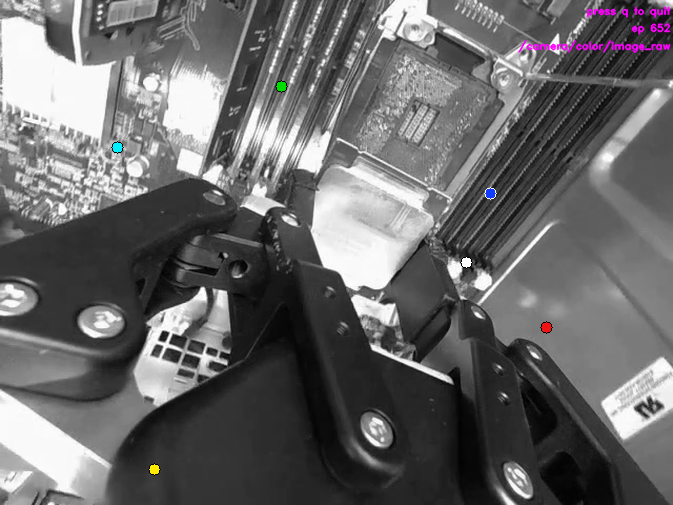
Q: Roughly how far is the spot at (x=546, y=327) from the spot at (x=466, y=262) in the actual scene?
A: 2.1 inches.
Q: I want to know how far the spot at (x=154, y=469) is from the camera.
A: 2.0 inches.
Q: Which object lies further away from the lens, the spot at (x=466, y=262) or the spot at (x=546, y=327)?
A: The spot at (x=466, y=262).
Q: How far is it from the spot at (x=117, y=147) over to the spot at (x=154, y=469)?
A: 8.0 inches.
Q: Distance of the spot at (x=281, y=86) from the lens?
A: 7.5 inches.
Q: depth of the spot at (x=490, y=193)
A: 8.7 inches.
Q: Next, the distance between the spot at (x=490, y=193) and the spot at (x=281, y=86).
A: 4.7 inches.
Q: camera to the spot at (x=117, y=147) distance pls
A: 8.4 inches.
